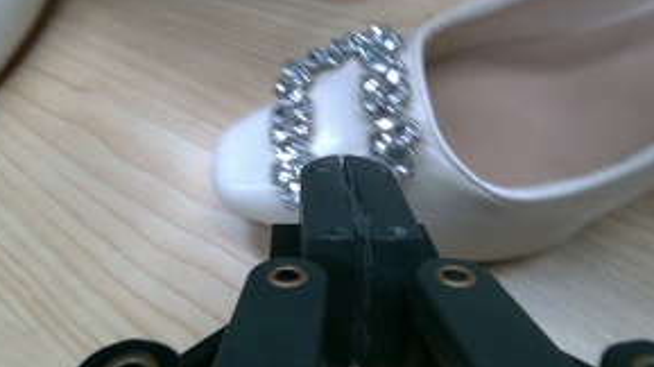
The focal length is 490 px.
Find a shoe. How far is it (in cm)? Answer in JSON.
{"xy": [569, 89], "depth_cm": 17.3}
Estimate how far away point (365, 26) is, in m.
0.205
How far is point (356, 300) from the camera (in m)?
0.078
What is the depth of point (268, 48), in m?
0.210
